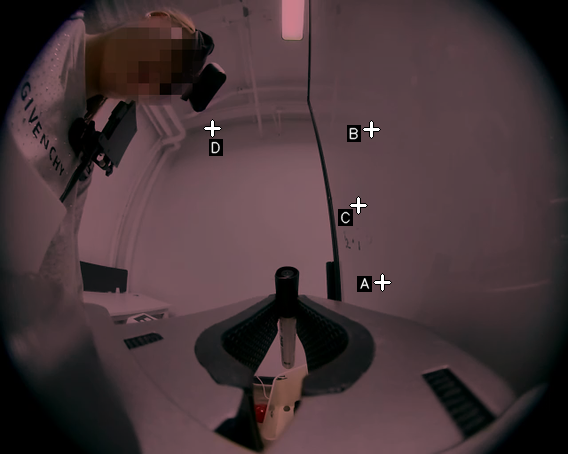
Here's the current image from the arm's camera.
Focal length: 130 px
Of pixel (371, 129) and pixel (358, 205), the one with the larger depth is pixel (358, 205).
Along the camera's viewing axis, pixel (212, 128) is 1.99 m out.
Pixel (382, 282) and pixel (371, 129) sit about 0.14 m from each other.
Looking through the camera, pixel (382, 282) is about 0.10 m away.
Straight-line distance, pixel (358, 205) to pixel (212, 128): 2.94 m.
